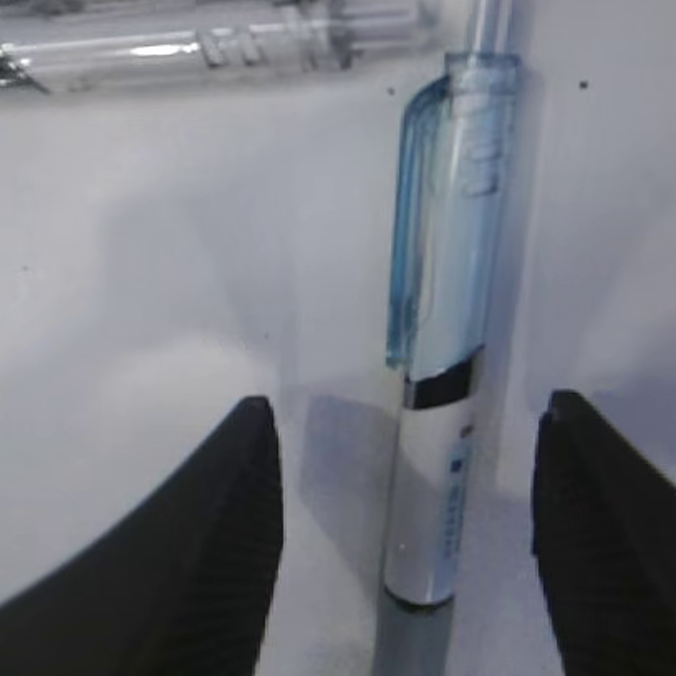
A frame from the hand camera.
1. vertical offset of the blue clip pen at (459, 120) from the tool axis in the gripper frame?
Up by 0.042 m.
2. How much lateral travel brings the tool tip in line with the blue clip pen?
Right by 0.008 m.
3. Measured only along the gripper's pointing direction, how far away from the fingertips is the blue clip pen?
0.011 m.
